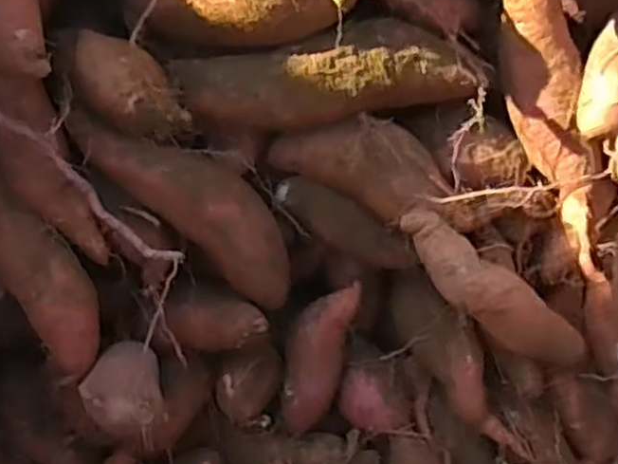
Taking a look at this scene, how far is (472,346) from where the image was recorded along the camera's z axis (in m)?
0.49

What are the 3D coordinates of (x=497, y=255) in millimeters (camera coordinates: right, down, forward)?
(126, 18, 513)

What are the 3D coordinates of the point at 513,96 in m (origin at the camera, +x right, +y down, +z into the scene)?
(0.126, -0.081, 0.481)

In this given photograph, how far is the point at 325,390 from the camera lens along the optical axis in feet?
1.64

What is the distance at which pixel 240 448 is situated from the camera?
19.89 inches

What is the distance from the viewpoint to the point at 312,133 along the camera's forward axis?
480 mm

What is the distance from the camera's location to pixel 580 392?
19.89 inches

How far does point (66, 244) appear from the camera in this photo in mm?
453

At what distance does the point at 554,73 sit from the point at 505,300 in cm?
13.7

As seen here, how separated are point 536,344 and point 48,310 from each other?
11.68 inches

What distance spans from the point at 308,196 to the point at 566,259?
179 mm

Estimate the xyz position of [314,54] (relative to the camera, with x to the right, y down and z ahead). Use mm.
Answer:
(3, -100, 449)

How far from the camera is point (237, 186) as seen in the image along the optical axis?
0.45m

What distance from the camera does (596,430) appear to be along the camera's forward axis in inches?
19.82

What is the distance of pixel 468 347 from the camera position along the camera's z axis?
0.49 meters
